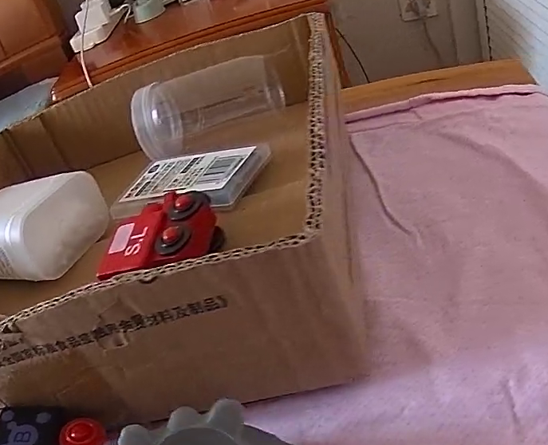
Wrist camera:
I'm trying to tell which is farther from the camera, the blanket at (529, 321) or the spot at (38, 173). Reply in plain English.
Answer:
Of the pair the blanket at (529, 321) and the spot at (38, 173), the one farther out is the spot at (38, 173).
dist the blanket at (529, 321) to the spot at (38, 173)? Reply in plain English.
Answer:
The real-world distance between the blanket at (529, 321) and the spot at (38, 173) is approximately 373 mm.
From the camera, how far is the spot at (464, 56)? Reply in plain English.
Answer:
The distance between the camera and the spot at (464, 56) comes out to 1331 mm.
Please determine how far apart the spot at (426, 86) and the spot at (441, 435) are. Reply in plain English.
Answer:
In the real scene, the spot at (426, 86) and the spot at (441, 435) are separated by 280 mm, point to point.
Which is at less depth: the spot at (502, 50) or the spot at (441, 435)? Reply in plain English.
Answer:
The nearer to the camera, of the spot at (502, 50) and the spot at (441, 435), is the spot at (441, 435).
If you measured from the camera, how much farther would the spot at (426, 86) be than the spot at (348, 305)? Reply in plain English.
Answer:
The spot at (426, 86) is farther from the camera than the spot at (348, 305) by 206 mm.
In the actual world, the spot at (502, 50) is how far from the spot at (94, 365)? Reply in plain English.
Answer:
The distance from the spot at (502, 50) to the spot at (94, 365) is 1181 mm.
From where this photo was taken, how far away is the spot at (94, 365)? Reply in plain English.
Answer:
The range from the camera to the spot at (94, 365) is 215 mm.
